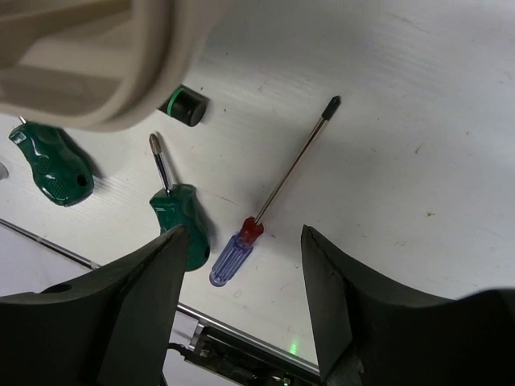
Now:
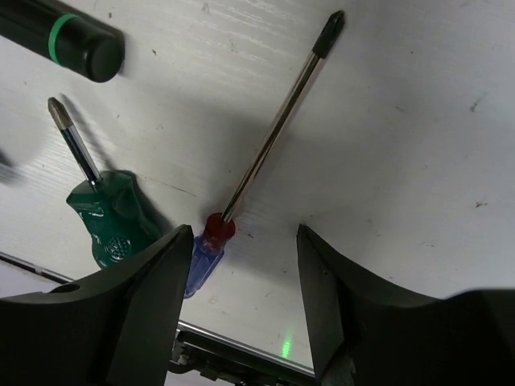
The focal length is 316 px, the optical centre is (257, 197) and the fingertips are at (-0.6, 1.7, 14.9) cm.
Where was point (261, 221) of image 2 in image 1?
[282, 225]
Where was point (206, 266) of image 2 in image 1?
[238, 259]
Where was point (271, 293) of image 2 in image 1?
[285, 286]
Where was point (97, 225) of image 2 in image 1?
[168, 221]
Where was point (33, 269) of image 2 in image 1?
[89, 265]
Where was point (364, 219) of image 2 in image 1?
[355, 224]
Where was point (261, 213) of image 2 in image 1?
[283, 219]
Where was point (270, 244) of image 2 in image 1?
[288, 244]
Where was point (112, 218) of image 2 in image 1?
[179, 216]
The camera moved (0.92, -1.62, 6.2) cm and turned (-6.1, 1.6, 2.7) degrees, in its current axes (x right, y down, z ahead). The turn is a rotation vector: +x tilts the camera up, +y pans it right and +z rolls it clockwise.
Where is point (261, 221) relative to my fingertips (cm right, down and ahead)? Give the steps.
In image 1: (282, 225)
Lens distortion: small
Corrected for the turn = (282, 225) rotated by (6.1, -1.6, -2.7) degrees = (274, 190)
Shift in y = 190 - 221 = -31 px
Pixels from centre = 190 - 197 = -7 px
Depth = (focal length × move down - pixels from centre × move ahead) / shift = (316 × (-1.62) - (-7) × 6.2) / (-31) = (-511.92 - (-43.4)) / (-31) = -468.52 / (-31) = 15.1 cm
Right of the camera = (x - centre x) × depth / focal length = (261 - 257) × 15.1 / 316 = 0.2 cm
Down from the camera = (y - centre y) × depth / focal length = (221 - 197) × 15.1 / 316 = 1.1 cm
Offset = (right, down, depth) - fingertips = (0.2, 1.1, 15.1) - (-0.6, 1.7, 14.9) = (0.8, -0.6, 0.2) cm
Between the fingers? maybe
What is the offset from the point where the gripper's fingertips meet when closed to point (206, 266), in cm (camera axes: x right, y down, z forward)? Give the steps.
In image 1: (238, 259)
Lens distortion: small
Corrected for the turn = (238, 259) rotated by (6.1, -1.6, -2.7) degrees = (232, 226)
Shift in y = 226 - 266 = -40 px
Pixels from centre = 226 - 197 = 29 px
Depth = (focal length × move down - pixels from centre × move ahead) / shift = (316 × (-1.62) - 29 × 6.2) / (-40) = (-511.92 - 179.8) / (-40) = -691.72 / (-40) = 17.3 cm
Right of the camera = (x - centre x) × depth / focal length = (206 - 257) × 17.3 / 316 = -2.8 cm
Down from the camera = (y - centre y) × depth / focal length = (266 - 197) × 17.3 / 316 = 3.8 cm
Offset = (right, down, depth) - fingertips = (-2.8, 3.8, 17.3) - (-0.6, 1.7, 14.9) = (-2.2, 2.1, 2.4) cm
Between the fingers? no
